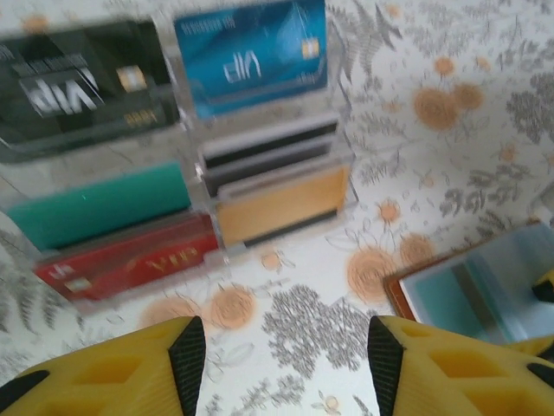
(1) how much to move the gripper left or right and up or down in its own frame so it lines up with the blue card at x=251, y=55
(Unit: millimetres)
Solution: Shift 18 millimetres to the left and 67 millimetres up.
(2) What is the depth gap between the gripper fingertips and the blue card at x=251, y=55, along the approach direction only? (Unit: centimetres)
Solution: 13.4 centimetres in the pointing direction.
